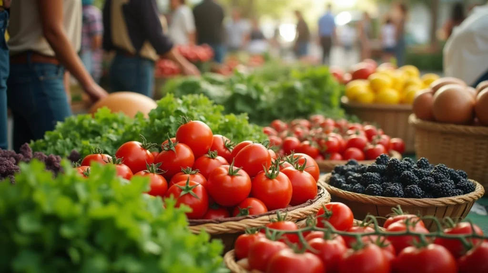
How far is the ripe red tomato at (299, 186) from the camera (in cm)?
210.9
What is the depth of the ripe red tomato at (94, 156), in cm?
214.5
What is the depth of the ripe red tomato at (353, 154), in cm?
361.7
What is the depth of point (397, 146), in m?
4.06
